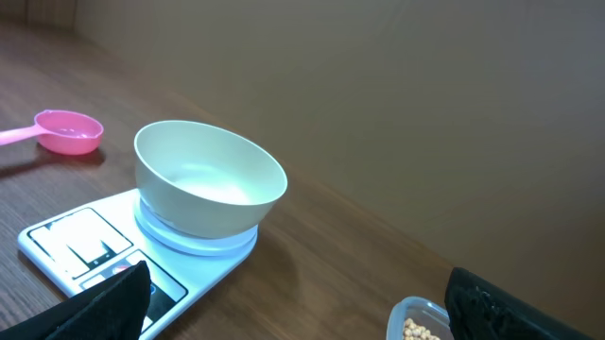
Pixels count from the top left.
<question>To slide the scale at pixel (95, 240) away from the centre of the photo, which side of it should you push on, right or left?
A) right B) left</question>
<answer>A</answer>
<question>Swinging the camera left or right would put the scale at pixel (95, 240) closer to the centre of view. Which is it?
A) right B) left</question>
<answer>B</answer>
